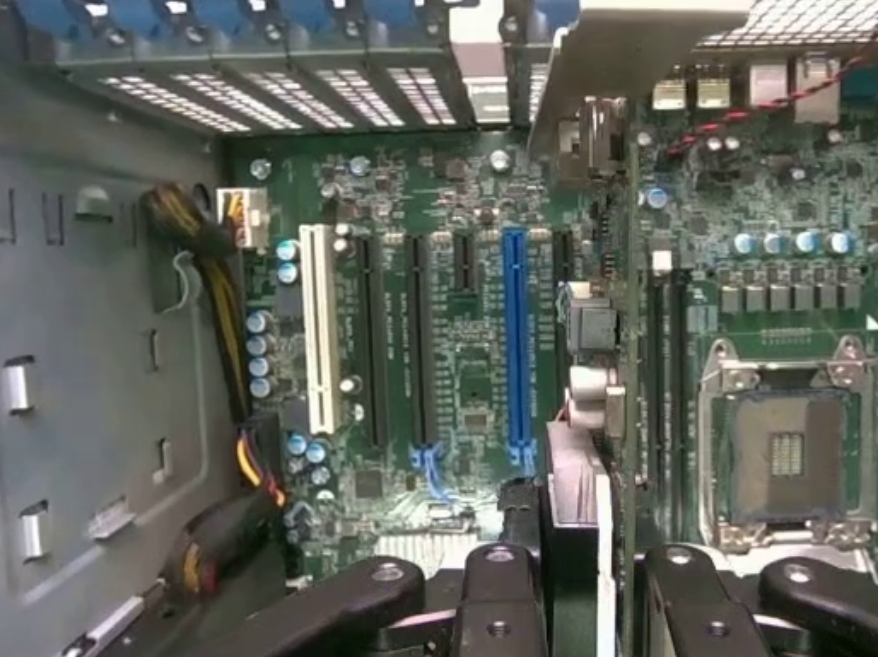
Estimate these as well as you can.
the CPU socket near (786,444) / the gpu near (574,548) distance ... 20.2 centimeters
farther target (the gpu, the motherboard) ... The motherboard
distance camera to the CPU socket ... 29.2 centimeters
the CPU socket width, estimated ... 7.7 centimeters
